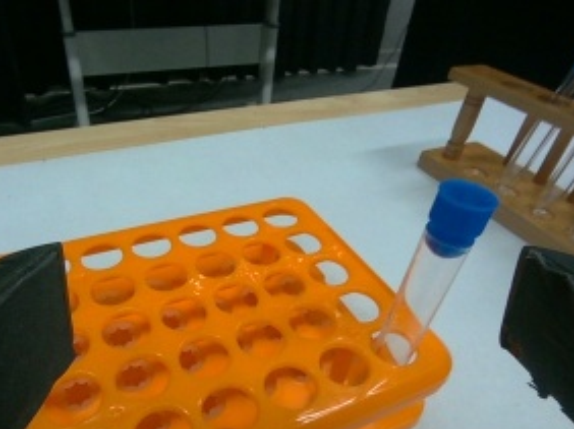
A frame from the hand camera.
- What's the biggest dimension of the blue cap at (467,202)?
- 2.2 cm
